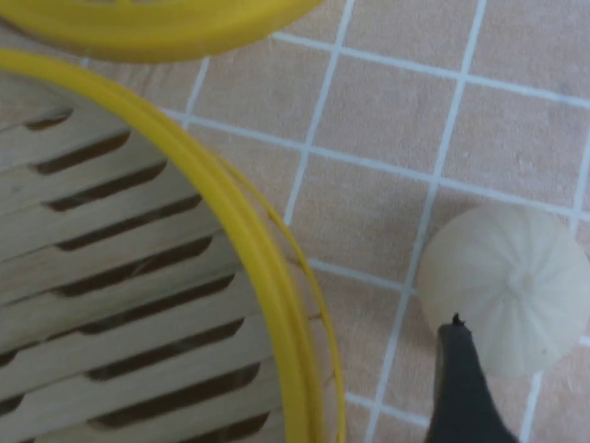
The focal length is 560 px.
I want to know how far the point at (x=252, y=347) is from the point at (x=415, y=330). I need it in cm. Round it.
6cm
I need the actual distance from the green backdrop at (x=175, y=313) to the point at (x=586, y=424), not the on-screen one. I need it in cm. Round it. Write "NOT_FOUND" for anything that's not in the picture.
NOT_FOUND
Where along the depth axis is the bun at (x=507, y=287), counting from the camera (cm)? Round it. Write "NOT_FOUND" for anything that's not in the picture.
15cm
What's the range from the camera to the point at (x=56, y=213) (cm)? Round it.
17cm
